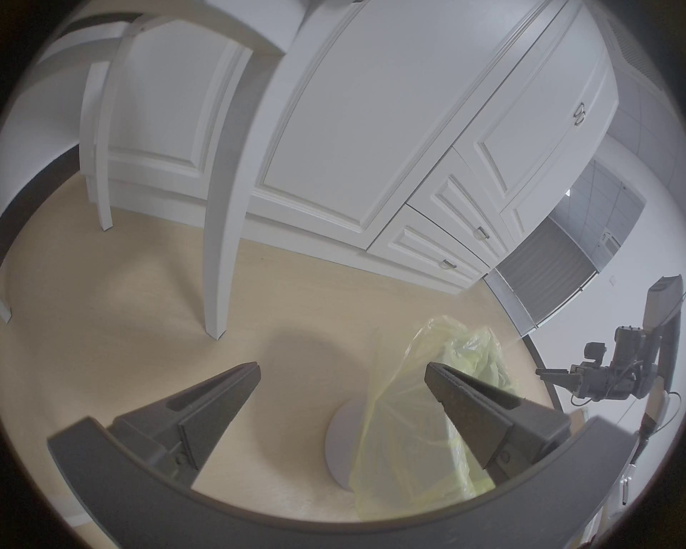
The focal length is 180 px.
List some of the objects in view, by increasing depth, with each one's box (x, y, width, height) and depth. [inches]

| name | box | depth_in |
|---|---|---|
| white cabinet | [408, 148, 106, 119] | 17.6 |
| white cabinet | [368, 205, 121, 83] | 21.7 |

